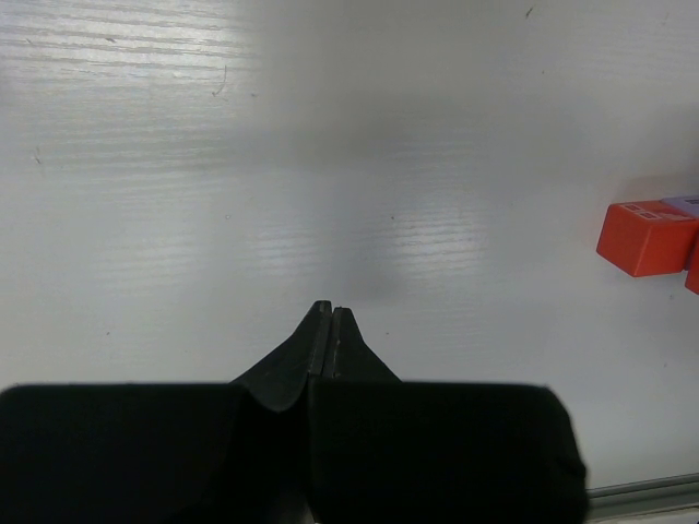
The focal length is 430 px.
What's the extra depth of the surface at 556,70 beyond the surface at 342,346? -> approximately 8.7 cm
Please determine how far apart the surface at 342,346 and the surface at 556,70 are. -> approximately 16.7 cm
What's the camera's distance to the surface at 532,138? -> approximately 20.4 cm
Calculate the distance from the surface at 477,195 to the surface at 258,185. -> approximately 10.7 cm
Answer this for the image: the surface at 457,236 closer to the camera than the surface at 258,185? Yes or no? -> no
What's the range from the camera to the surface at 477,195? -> approximately 21.4 cm
